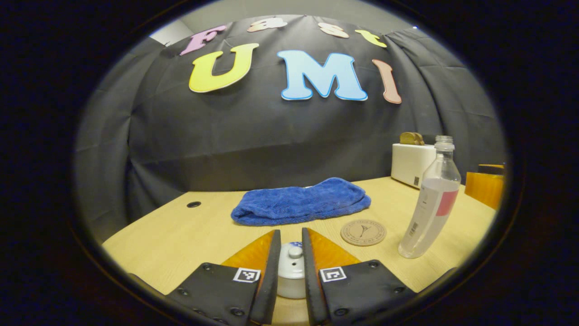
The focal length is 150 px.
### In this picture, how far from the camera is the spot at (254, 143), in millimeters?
Along the camera's viewing axis, the spot at (254, 143) is 550 mm out.

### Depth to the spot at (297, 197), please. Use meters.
Along the camera's viewing axis, the spot at (297, 197) is 0.400 m out.

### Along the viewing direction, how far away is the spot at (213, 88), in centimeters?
The spot at (213, 88) appears at a camera distance of 46.8 cm.

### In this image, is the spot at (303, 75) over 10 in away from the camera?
Yes.

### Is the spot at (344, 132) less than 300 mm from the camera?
No.

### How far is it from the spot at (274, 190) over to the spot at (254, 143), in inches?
From the spot at (274, 190) to the spot at (254, 143) it is 9.0 in.

